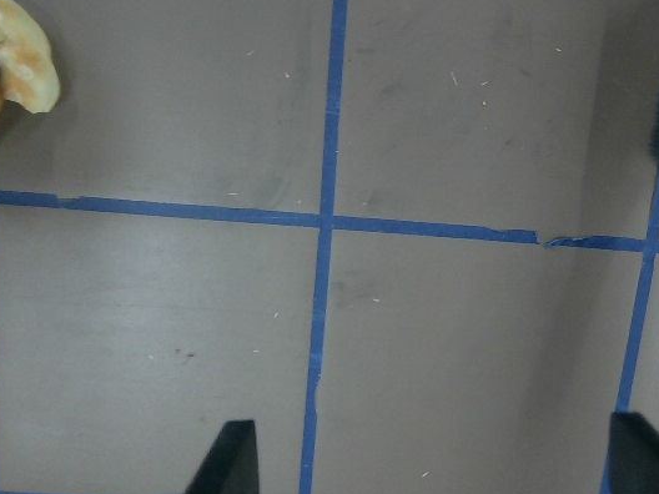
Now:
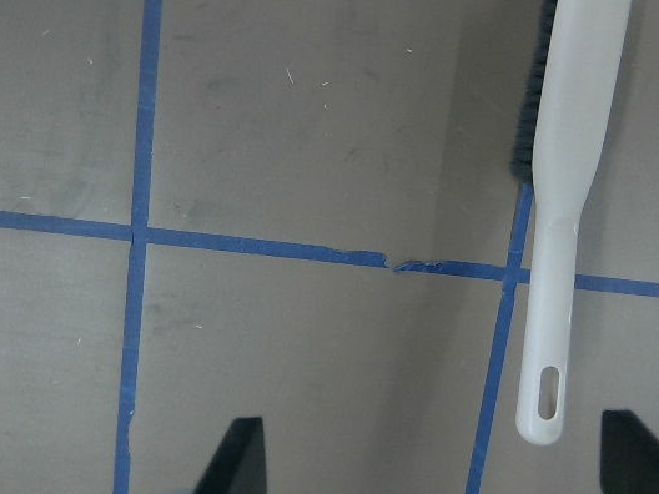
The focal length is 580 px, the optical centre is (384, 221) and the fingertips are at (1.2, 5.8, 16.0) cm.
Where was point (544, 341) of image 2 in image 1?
out of view
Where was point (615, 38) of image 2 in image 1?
out of view
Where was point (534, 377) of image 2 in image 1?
out of view
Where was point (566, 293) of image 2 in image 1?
out of view
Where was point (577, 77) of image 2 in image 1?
out of view
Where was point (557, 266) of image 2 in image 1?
out of view
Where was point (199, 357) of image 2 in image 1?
[375, 327]
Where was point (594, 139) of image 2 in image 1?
out of view
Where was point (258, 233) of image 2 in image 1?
[427, 217]
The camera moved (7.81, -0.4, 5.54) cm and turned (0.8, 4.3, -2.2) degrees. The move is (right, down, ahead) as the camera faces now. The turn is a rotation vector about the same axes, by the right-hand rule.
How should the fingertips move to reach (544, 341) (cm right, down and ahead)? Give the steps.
In image 1: out of view, so can't triangulate
Depth by eye ≈ 30.7 cm
Right of the camera = (x - centre x) * depth / focal length = (544 - 384) * 30.7 / 580 = 8.5 cm
Down from the camera = (y - centre y) * depth / focal length = (341 - 221) * 30.7 / 580 = 6.4 cm
From the fingertips = (right, down, depth) - fingertips = (8.5, 6.4, 30.7) - (1.2, 5.8, 16.0) = (7.3, 0.6, 14.7) cm
Would closing now pinch that exact spot? no
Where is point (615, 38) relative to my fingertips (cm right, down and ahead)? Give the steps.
In image 1: out of view, so can't triangulate
Depth by eye ≈ 30.7 cm
Right of the camera = (x - centre x) * depth / focal length = (615 - 384) * 30.7 / 580 = 12.2 cm
Down from the camera = (y - centre y) * depth / focal length = (38 - 221) * 30.7 / 580 = -9.7 cm
From the fingertips = (right, down, depth) - fingertips = (12.2, -9.7, 30.7) - (1.2, 5.8, 16.0) = (11.0, -15.5, 14.7) cm
Would closing now pinch that exact spot? no
